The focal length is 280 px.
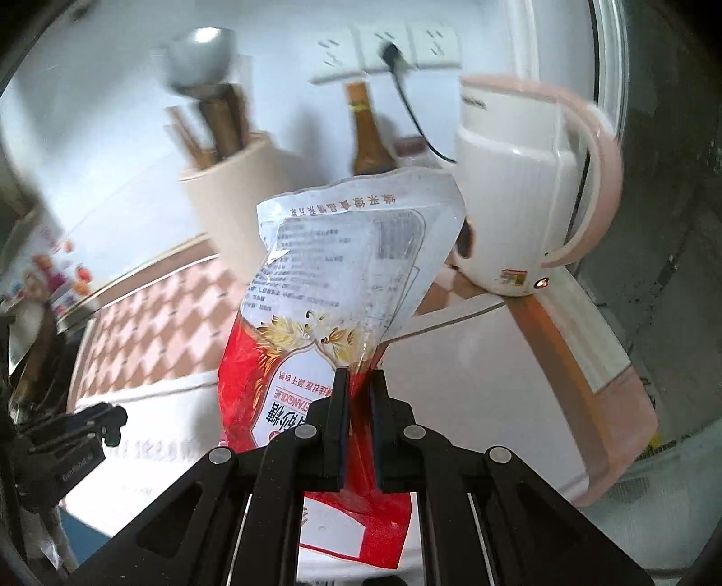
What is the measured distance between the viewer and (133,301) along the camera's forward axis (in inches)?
17.62

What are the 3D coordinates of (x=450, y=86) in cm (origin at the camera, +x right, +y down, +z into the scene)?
(17.0, -42.6, 40.7)

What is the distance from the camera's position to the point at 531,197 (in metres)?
0.21

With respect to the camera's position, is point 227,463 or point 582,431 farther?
point 582,431

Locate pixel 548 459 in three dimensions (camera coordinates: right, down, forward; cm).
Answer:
(17.1, 14.6, 18.4)

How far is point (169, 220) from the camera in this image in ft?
1.54

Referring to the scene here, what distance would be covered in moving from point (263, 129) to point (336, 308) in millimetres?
466

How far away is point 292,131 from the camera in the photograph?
43.1 centimetres

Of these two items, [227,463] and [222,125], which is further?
[222,125]

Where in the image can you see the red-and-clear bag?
[343,289]

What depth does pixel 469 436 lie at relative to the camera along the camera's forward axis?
221 mm

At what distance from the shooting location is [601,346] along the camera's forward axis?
239 millimetres

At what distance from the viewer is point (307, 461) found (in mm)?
67

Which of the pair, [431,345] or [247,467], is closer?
[247,467]

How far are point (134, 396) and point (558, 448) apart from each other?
1.758 feet

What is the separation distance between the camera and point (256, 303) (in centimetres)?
14.9

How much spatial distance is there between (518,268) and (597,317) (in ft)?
0.47

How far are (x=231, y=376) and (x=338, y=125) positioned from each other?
47.7cm
